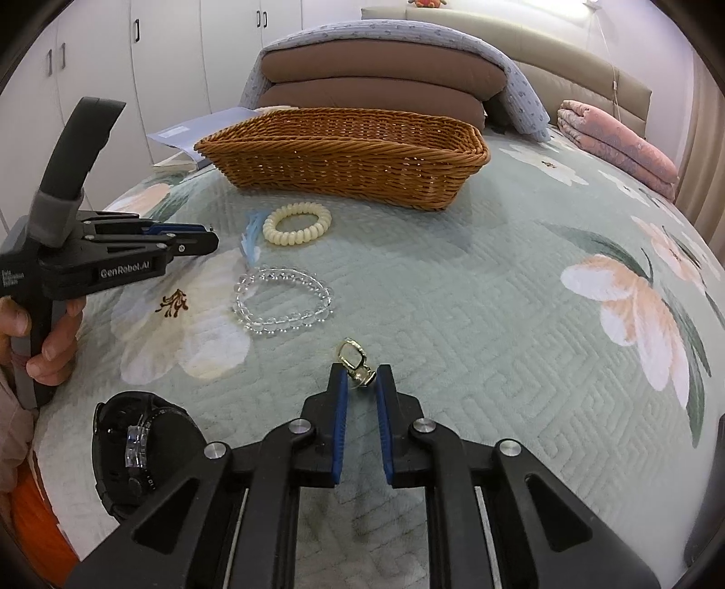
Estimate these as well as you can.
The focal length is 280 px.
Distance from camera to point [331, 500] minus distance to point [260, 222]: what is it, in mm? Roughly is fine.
Depth difference is -121 millimeters.
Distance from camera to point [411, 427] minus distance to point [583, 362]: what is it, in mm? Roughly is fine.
Depth difference is -49 millimeters.
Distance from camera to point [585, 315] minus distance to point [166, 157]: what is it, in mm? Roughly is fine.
Depth difference is -771 millimeters.
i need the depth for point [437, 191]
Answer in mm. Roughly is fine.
Approximately 212 millimeters.
